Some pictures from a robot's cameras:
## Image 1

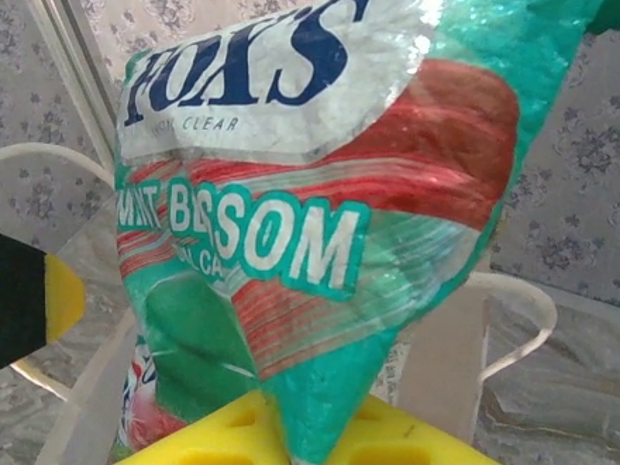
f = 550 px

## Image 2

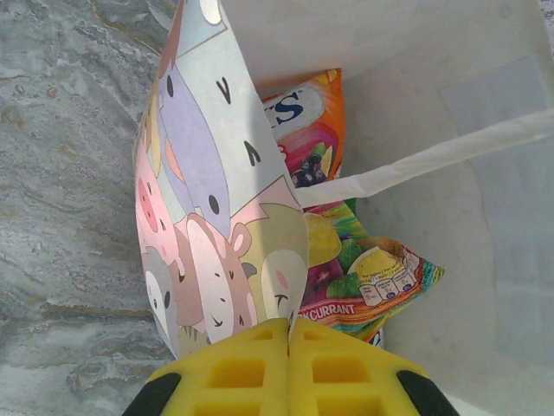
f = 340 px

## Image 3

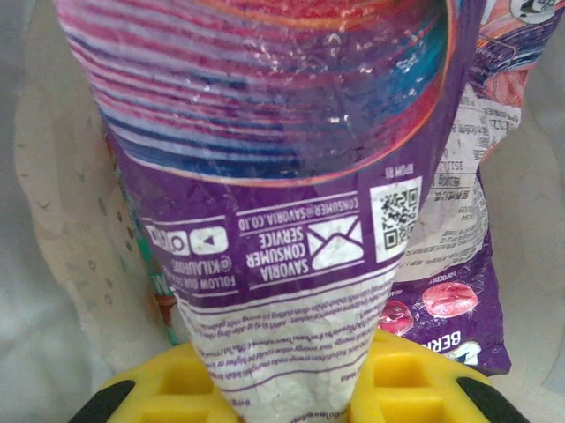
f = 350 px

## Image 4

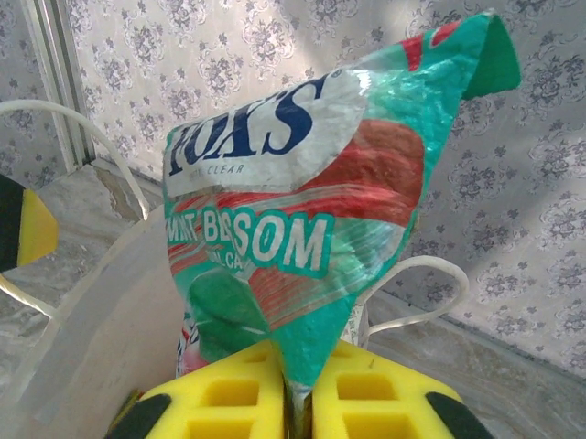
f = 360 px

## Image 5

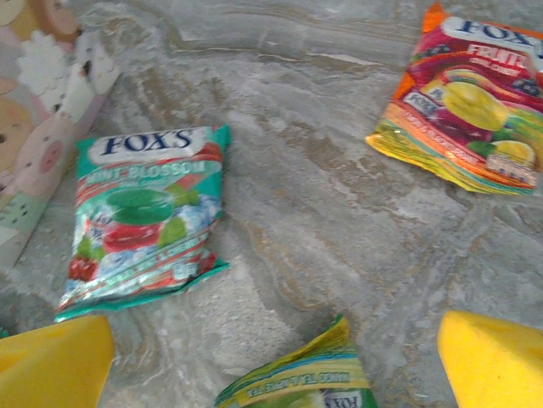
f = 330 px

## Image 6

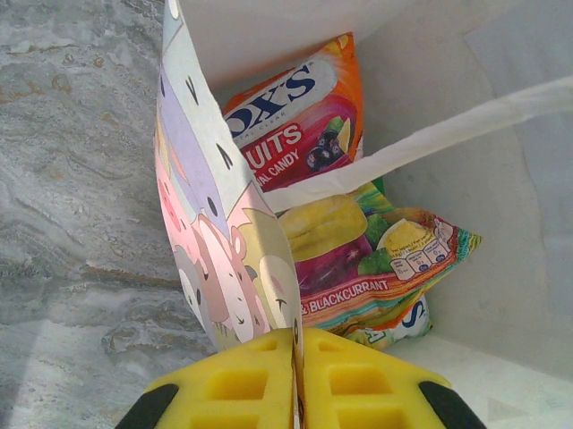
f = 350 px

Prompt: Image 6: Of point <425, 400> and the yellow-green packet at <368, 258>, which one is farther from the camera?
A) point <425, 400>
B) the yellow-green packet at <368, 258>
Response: B) the yellow-green packet at <368, 258>

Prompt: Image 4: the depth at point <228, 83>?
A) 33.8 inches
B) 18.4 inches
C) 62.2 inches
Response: B) 18.4 inches

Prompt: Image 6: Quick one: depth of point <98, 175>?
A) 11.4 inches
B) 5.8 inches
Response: A) 11.4 inches

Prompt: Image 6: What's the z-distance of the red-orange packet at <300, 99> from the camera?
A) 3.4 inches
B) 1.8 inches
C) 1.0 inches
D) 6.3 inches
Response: D) 6.3 inches

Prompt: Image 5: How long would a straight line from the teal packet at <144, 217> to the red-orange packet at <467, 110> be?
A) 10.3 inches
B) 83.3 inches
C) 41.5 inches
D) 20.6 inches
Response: A) 10.3 inches

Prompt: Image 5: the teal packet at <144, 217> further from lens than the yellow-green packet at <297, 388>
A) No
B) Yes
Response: B) Yes

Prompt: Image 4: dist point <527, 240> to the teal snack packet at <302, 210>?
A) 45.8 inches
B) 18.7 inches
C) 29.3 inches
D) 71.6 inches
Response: B) 18.7 inches

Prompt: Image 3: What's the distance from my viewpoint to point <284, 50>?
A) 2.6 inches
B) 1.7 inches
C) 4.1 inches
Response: B) 1.7 inches

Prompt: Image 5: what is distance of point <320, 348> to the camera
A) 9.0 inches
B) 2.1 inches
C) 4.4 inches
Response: A) 9.0 inches

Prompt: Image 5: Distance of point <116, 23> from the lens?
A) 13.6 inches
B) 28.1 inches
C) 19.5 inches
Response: A) 13.6 inches

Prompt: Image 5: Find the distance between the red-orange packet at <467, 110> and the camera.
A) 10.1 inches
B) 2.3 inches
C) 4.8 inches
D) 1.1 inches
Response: A) 10.1 inches

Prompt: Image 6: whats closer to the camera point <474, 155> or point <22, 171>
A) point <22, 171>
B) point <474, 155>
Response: B) point <474, 155>

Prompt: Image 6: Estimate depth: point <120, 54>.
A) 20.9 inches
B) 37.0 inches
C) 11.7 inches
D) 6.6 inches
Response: C) 11.7 inches

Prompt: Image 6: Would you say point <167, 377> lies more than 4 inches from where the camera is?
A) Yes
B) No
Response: B) No

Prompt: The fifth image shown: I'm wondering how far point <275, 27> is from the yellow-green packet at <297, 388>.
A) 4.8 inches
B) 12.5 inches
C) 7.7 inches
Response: B) 12.5 inches

